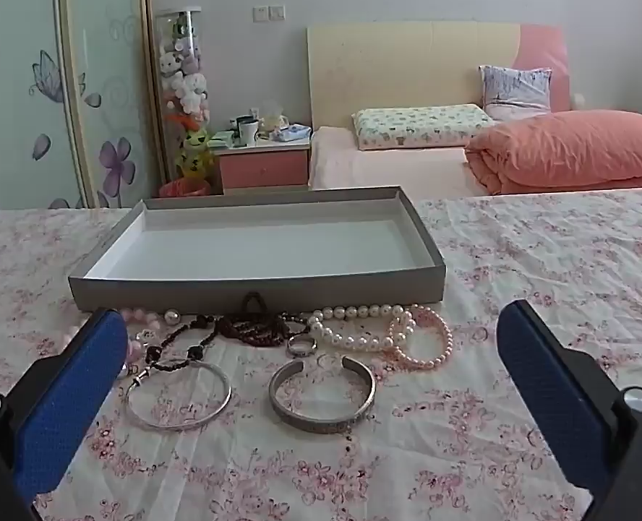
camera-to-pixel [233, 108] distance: 2.31 m
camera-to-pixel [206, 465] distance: 0.23 m
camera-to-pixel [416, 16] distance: 2.08 m
